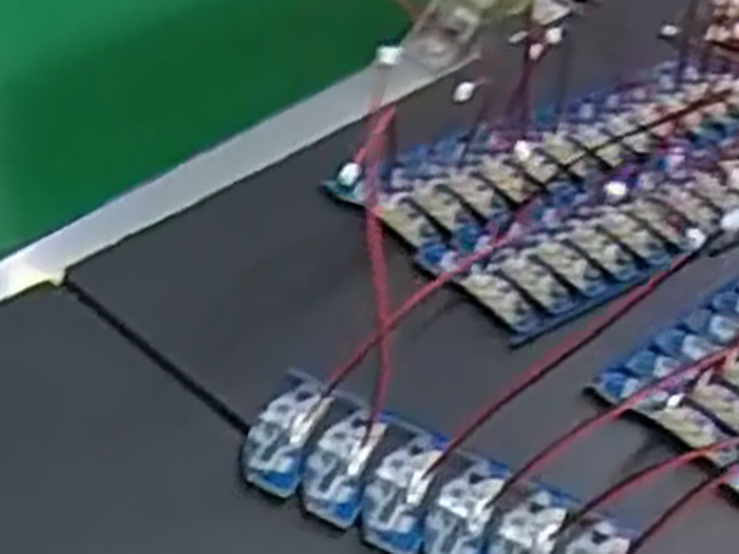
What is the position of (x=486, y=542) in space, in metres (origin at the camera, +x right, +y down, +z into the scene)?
(0.045, 0.104, 0.492)

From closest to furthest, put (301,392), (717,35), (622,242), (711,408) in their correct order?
(301,392) < (711,408) < (622,242) < (717,35)

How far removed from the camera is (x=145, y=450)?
49.8 cm

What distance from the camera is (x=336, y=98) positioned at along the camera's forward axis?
71.6 cm

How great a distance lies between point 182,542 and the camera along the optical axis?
469 millimetres

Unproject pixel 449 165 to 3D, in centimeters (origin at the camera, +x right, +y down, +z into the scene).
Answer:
(4.3, -6.1, 69.4)

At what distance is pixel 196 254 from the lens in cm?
59.6

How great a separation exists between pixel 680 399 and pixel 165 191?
0.871ft

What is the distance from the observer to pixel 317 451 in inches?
19.92

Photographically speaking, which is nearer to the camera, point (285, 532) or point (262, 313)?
point (285, 532)

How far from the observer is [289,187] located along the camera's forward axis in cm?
65.7

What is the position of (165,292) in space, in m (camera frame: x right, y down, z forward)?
(-0.095, 0.007, 0.568)

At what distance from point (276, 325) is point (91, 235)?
0.103m

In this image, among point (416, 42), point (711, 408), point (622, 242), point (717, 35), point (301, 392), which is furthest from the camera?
point (717, 35)

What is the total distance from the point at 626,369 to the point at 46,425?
0.270 meters

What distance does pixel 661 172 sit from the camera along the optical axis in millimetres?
725

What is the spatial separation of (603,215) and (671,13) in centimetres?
34.1

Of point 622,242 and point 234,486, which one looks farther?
point 622,242

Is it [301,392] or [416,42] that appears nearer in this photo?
[301,392]

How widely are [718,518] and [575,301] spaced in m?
0.132

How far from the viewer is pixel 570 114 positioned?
0.747 meters

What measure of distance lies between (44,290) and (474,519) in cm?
21.7

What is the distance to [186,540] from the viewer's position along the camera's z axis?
1.543ft
